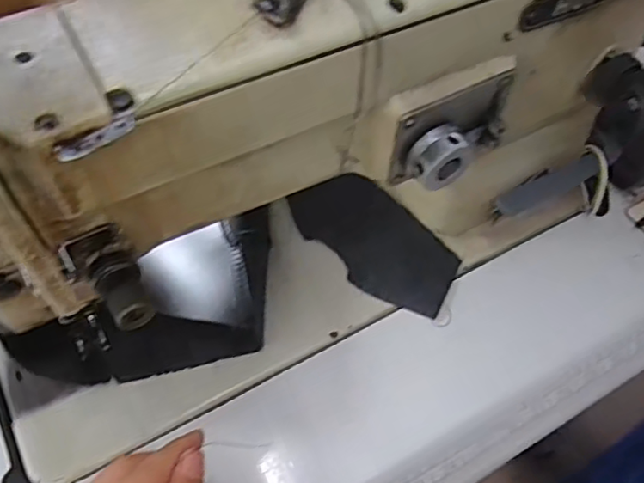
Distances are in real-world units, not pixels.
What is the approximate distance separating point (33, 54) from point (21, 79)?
0.015 m

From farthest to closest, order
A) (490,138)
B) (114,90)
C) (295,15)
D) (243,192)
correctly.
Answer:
(490,138), (243,192), (295,15), (114,90)

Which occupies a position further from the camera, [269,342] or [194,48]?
[269,342]

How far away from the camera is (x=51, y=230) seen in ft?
0.909

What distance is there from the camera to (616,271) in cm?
47.2

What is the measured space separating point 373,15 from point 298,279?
0.233 m

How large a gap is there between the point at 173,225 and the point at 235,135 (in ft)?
0.218

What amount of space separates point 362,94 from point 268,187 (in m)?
0.075

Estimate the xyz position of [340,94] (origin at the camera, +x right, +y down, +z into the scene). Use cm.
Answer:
(0.9, -7.2, 29.5)

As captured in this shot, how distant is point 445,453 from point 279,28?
284 millimetres

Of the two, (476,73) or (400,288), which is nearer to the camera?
(476,73)

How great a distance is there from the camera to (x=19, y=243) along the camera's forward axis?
0.755ft

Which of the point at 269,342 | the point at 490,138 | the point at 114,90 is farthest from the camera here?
the point at 269,342

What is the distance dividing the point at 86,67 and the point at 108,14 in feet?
0.110

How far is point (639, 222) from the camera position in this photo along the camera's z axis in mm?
489

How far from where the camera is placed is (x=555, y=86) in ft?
1.268

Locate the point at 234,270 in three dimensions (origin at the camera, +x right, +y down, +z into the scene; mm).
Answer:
(-58, 19, 401)

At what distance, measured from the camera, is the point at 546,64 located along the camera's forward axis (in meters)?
0.361

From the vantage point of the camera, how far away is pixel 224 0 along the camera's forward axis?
0.883 feet

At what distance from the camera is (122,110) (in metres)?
0.239

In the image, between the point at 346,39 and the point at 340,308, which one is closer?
the point at 346,39

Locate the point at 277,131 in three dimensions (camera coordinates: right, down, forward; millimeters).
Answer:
(-22, -54, 296)

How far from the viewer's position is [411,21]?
0.277 metres
